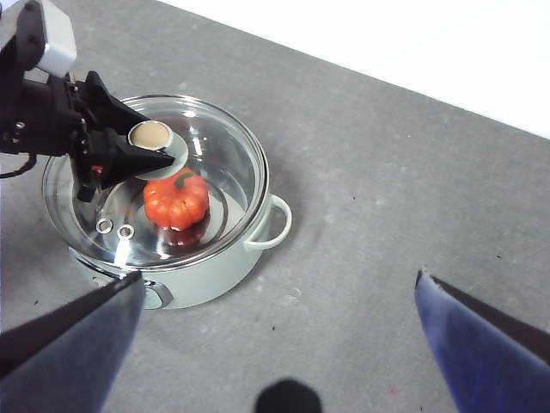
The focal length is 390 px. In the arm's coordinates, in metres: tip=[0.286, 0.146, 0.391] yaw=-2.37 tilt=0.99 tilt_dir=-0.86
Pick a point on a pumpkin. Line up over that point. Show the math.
Pumpkin: pixel (176, 200)
Where the gripper would land: below the picture
Offset right in the picture: about -0.097 m
Offset up in the picture: about 0.210 m
Picture right, in the arm's axes = (cos(yaw), sin(yaw)) = (cos(-2.37), sin(-2.37)) = (-0.717, -0.697)
Picture up, in the arm's axes = (-sin(yaw), cos(yaw)) = (0.697, -0.717)
Move = offset right * picture right + offset up * picture up = -0.097 * (-0.717, -0.697) + 0.210 * (0.697, -0.717) = (0.216, -0.083) m
New position = tip + move = (0.286, 0.146) + (0.216, -0.083) = (0.502, 0.063) m
Distance to move = sqrt(0.216^2 + (-0.083)^2) = 0.231 m
Lined up before the move (within 0.02 m)? 0.231 >= 0.02, so no
